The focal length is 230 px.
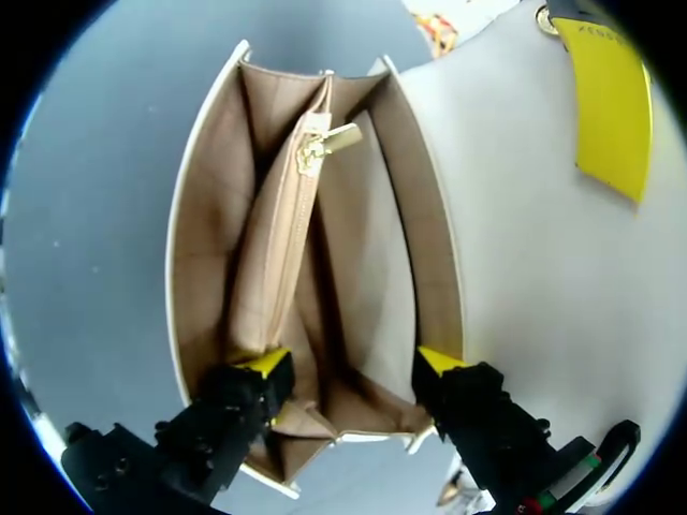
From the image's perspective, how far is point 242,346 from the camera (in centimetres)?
9.6

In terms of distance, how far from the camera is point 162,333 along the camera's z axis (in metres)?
0.117
